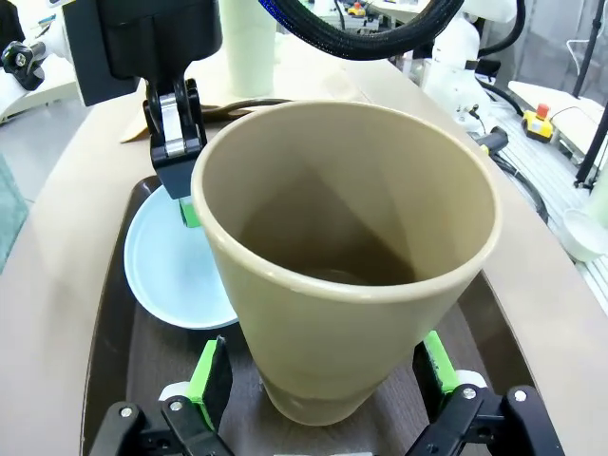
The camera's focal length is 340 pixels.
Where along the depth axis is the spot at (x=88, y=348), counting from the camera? I'd say 21.5 cm.
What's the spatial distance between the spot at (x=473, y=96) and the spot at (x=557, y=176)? approx 28.7 cm
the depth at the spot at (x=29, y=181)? Roughly 176.3 cm from the viewpoint.
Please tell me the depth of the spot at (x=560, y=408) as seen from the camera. Around 18.5 cm.
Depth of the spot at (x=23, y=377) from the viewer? About 18.7 cm.
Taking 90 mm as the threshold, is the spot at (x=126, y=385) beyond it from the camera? Yes.
